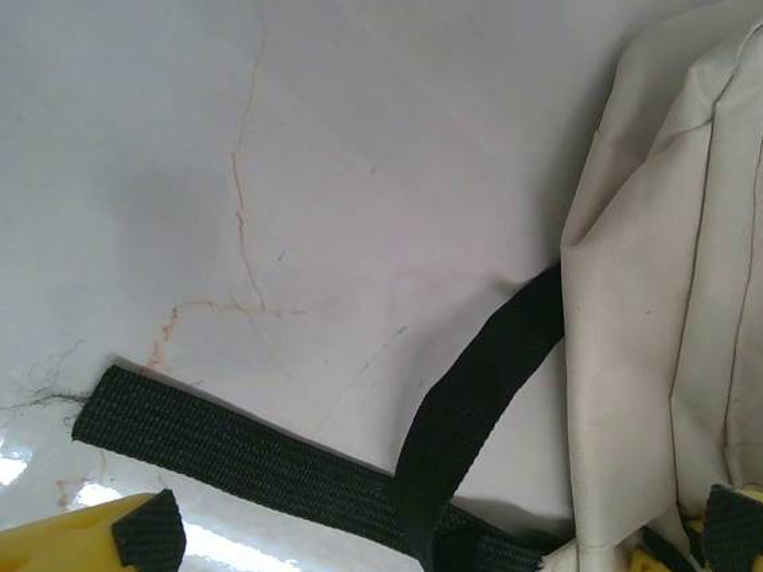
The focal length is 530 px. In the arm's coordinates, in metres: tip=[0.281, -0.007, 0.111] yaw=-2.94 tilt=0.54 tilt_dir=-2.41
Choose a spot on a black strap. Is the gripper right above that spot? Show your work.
Black strap: at (269, 456)
Going straight down, the gripper lands at: (309, 380)
Offset right in the image ≈ -0.015 m
Offset up in the image ≈ -0.024 m
Image right, in the arm's axes = (cos(yaw), sin(yaw)) = (cos(-2.94), sin(-2.94)) = (-0.980, -0.200)
Image up, in the arm's axes = (-sin(yaw), cos(yaw)) = (0.200, -0.980)
Move = offset right × image right + offset up × image up = -0.015 × (-0.980, -0.200) + (-0.024) × (0.200, -0.980) = (0.010, 0.027) m
New position = tip + move = (0.281, -0.007) + (0.010, 0.027) = (0.291, 0.020) m
Distance to move = √(0.010² + 0.027²) = 0.029 m
Lined up (within 0.02 m)? 0.029 ≥ 0.02, so no
